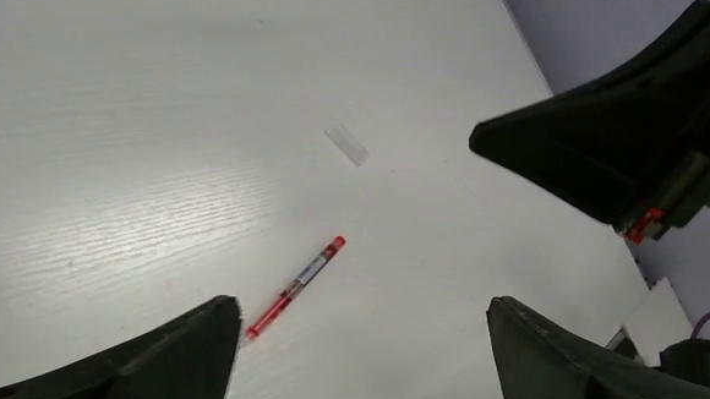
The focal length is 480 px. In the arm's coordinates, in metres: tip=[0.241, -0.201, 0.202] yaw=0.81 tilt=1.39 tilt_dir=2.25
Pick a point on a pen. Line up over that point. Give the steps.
Pen: at (289, 294)
Spot straight below the gripper: (188, 394)
Error right in the image ≈ 0.057 m
Error up in the image ≈ 0.076 m
Image right, in the arm's axes = (cos(yaw), sin(yaw)) = (cos(0.81), sin(0.81)) = (0.689, 0.724)
Image up, in the arm's axes = (-sin(yaw), cos(yaw)) = (-0.724, 0.689)
Move = error right · image right + error up · image up = 0.057 · (0.689, 0.724) + 0.076 · (-0.724, 0.689) = (-0.016, 0.094) m
Target = tip + move = (0.241, -0.201) + (-0.016, 0.094) = (0.225, -0.107) m
Distance to move = √((-0.016)² + 0.094²) = 0.095 m
Lined up already (within 0.02 m)? 0.095 ≥ 0.02, so no
